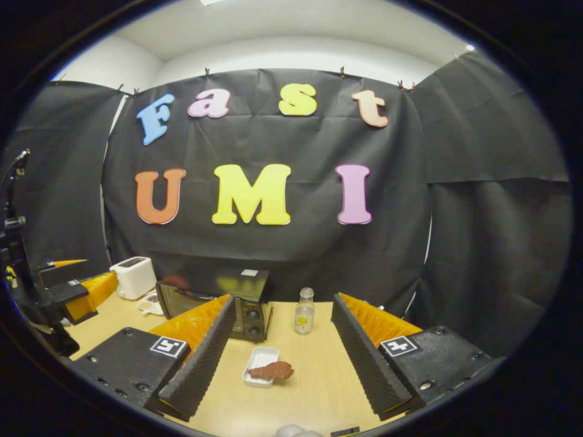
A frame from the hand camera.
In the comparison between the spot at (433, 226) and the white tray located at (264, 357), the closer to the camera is the white tray located at (264, 357).
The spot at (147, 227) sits 0.802 m from the camera.
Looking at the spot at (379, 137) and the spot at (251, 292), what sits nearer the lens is the spot at (251, 292).
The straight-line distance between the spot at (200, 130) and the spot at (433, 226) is 1.337 m.
